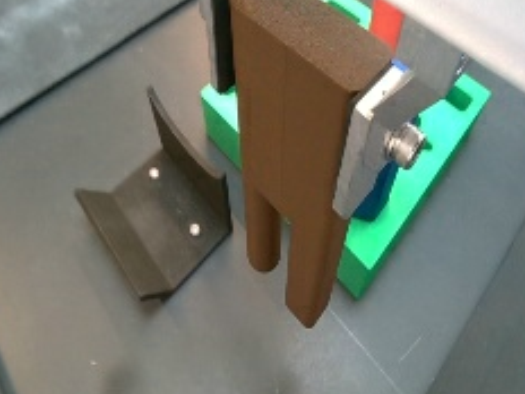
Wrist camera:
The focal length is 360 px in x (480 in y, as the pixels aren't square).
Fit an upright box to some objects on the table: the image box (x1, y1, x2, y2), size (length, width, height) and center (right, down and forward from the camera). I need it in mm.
1. black curved bracket: [75, 88, 231, 301]; [118, 103, 58]; [-109, 8, 355] mm

